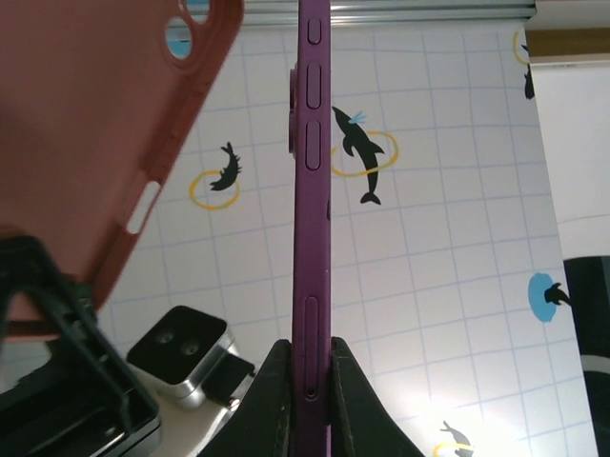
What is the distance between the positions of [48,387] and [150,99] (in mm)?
106

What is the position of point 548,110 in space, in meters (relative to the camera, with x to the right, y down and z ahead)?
(0.759, -0.371, 1.147)

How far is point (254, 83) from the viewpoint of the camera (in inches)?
25.26

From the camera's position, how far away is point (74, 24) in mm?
100

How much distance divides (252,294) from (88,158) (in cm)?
51.2

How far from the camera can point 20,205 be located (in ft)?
0.35

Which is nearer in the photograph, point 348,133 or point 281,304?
point 281,304

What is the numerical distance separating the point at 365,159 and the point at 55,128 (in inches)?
23.56

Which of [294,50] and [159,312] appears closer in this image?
[159,312]

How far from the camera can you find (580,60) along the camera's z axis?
1122 millimetres

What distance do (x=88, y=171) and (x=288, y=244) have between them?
0.52 metres

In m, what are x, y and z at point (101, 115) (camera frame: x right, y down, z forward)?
(-0.063, -0.036, 0.116)

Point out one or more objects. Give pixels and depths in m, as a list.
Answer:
- empty phone case [95, 124]: 0.115 m

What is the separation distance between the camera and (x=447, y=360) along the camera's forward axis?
666 mm

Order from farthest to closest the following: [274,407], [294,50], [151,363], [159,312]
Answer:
1. [294,50]
2. [159,312]
3. [151,363]
4. [274,407]

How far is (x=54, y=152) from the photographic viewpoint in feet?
0.35

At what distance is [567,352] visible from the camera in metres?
0.71

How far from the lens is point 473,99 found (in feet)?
2.35
